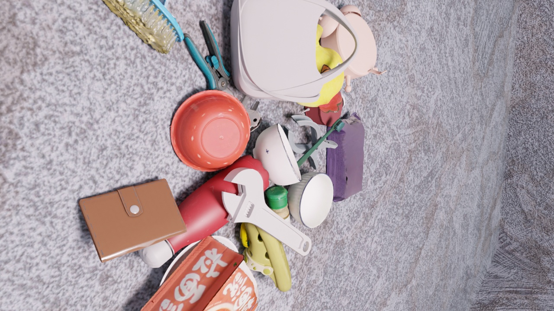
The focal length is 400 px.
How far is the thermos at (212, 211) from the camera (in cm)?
62.4
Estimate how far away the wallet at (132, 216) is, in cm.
53.1
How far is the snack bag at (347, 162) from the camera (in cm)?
94.3
